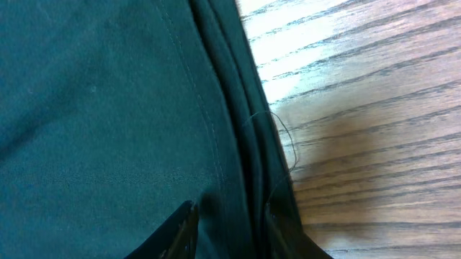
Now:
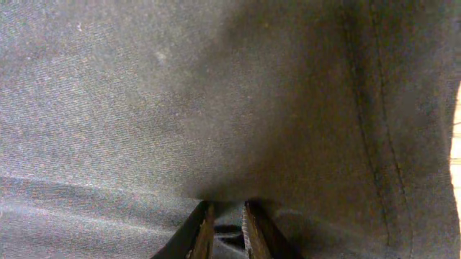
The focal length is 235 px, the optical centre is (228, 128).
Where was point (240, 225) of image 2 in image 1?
out of view
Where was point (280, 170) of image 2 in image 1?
out of view
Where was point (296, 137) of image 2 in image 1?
out of view
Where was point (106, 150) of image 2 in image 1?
out of view
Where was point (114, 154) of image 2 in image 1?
out of view
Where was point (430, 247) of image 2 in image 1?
out of view
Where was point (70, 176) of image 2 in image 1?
out of view
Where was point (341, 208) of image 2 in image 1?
out of view
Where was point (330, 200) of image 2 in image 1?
out of view
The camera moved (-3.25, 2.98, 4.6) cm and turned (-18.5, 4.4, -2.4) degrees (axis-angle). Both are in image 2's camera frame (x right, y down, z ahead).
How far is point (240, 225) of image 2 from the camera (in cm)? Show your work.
Same point in image 1: out of view, so can't triangulate
Depth by eye ≈ 9.6 cm
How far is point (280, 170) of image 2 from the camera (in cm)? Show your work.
Same point in image 1: out of view, so can't triangulate
Depth by eye ≈ 8.4 cm
